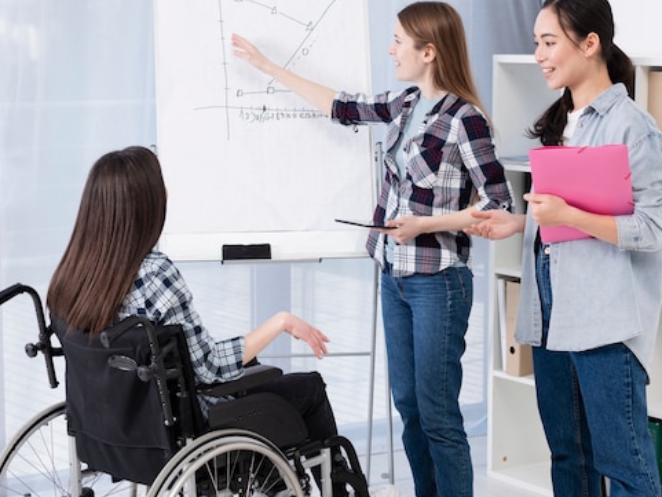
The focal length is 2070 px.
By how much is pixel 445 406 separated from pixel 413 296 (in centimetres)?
29

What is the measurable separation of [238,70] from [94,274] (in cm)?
138

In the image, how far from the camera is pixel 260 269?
654 cm

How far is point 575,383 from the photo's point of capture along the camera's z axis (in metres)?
4.66

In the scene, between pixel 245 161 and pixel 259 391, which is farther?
pixel 245 161

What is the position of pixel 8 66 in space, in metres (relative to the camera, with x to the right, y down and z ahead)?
(-0.90, -0.51, 5.80)

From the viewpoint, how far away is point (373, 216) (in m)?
5.22

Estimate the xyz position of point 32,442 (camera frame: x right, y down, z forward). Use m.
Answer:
(-0.89, 0.58, 6.16)

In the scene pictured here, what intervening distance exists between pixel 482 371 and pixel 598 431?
2882mm

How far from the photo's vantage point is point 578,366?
172 inches

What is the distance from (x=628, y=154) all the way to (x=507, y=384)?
2.46 meters

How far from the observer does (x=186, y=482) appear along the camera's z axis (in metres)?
4.03

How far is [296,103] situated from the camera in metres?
5.45

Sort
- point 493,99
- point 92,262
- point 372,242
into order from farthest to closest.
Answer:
point 493,99, point 372,242, point 92,262

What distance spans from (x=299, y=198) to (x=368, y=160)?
0.72 ft

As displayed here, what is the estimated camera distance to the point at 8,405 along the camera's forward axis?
6056mm

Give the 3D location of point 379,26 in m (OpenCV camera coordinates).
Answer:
(0.15, -0.71, 6.63)

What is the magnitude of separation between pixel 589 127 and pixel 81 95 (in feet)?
6.79

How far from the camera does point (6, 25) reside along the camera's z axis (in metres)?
5.77

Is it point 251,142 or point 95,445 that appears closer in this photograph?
point 95,445

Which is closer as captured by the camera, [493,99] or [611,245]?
[611,245]

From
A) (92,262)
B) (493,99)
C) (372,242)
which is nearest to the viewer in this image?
(92,262)

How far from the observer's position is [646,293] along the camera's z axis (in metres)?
4.29
